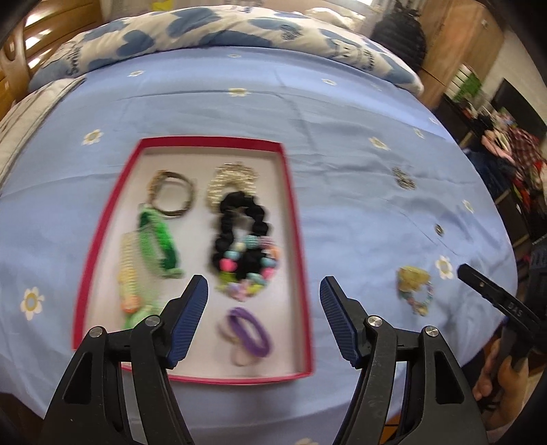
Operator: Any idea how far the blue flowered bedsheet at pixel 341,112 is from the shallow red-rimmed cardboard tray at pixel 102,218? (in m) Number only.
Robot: 0.515
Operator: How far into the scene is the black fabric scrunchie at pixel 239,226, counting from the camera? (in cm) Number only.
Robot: 22.6
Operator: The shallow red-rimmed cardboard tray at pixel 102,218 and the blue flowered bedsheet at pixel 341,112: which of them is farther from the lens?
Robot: blue flowered bedsheet
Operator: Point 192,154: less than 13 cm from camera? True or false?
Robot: False
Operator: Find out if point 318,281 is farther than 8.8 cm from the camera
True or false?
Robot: True
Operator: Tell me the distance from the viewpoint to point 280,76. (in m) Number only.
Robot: 0.483
